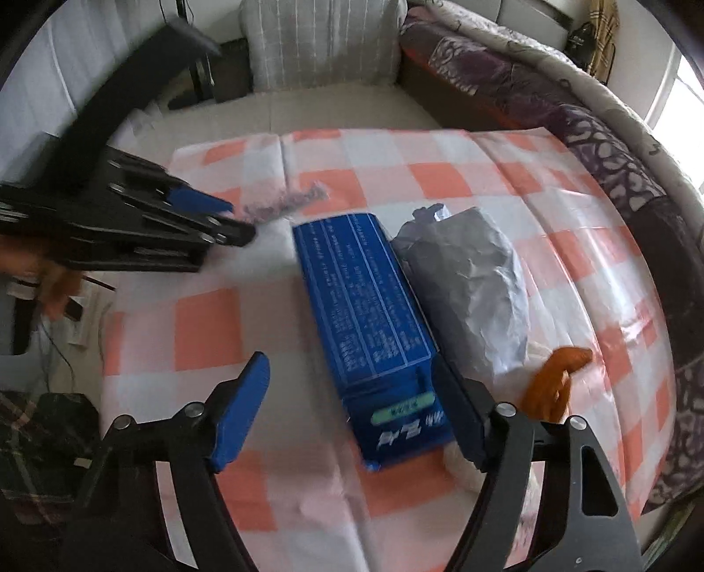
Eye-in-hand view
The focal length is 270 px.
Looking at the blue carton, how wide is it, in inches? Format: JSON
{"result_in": 2.2}

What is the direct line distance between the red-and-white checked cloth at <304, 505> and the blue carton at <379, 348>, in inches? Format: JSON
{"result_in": 4.3}

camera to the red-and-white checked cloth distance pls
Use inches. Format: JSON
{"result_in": 4.8}

